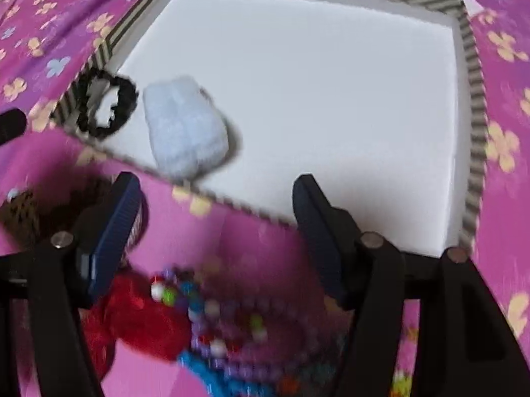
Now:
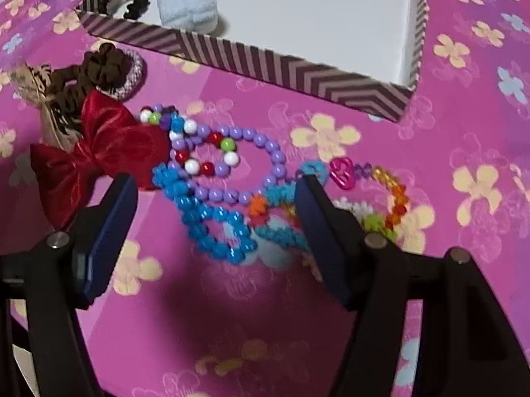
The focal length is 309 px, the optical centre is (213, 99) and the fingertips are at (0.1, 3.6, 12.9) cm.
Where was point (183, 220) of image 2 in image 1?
[212, 395]
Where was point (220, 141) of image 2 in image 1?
[247, 319]
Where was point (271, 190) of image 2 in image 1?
[304, 367]
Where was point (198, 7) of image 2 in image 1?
[203, 141]
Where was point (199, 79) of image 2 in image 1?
[213, 224]
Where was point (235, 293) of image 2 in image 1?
out of view
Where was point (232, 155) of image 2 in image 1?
[260, 332]
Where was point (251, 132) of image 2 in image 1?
[280, 304]
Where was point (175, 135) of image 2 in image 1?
[195, 315]
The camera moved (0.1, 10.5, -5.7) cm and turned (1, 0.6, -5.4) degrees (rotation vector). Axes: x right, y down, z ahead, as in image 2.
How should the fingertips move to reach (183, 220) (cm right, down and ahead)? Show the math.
Match in image 1: (212, 395)
Lens distortion: too large to triangulate
Depth ≈ 17.1 cm
Right of the camera ≈ -1.7 cm
Down from the camera ≈ 7.1 cm
Offset = (right, down, depth) − fingertips = (-1.7, 7.1, 17.1) − (0.1, 3.6, 12.9) = (-1.8, 3.5, 4.2) cm
Would closing now pinch that exact spot? no
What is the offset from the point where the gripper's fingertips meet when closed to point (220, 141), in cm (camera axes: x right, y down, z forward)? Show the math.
Match in image 1: (247, 319)
Lens distortion: too large to triangulate
Depth ≈ 20.0 cm
Right of the camera = (x − centre x) × depth ÷ focal length = (220 − 213) × 20.0 ÷ 309 = 0.5 cm
Down from the camera = (y − centre y) × depth ÷ focal length = (141 − 99) × 20.0 ÷ 309 = 2.7 cm
Offset = (right, down, depth) − fingertips = (0.5, 2.7, 20.0) − (0.1, 3.6, 12.9) = (0.4, -0.9, 7.1) cm
Would closing now pinch that exact spot? no
